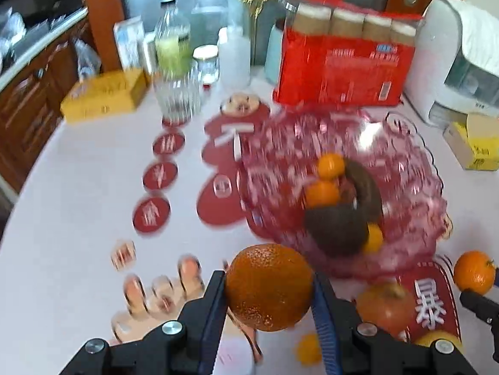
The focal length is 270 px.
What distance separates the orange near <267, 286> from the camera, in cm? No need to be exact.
10 centimetres
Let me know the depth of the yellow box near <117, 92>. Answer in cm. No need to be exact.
42 centimetres
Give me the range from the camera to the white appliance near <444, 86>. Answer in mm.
386 millimetres
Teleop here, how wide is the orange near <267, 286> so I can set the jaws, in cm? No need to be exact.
4 centimetres
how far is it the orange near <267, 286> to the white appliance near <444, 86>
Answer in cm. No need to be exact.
53 centimetres
